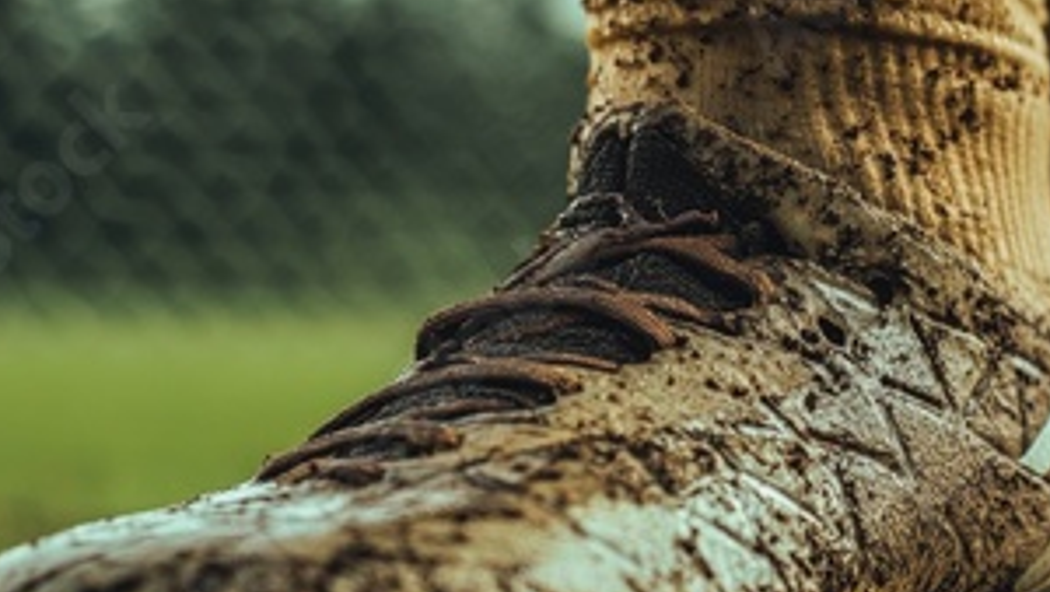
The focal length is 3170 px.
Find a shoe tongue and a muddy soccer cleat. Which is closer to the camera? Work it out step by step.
Shoe tongue: pixel (645, 169), depth ≈ 79.4 cm
Muddy soccer cleat: pixel (631, 478), depth ≈ 72.0 cm
Depths: 72.0 < 79.4
Answer: muddy soccer cleat
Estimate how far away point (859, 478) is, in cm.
75.7
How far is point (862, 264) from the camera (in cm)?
78.4
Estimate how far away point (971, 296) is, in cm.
79.5
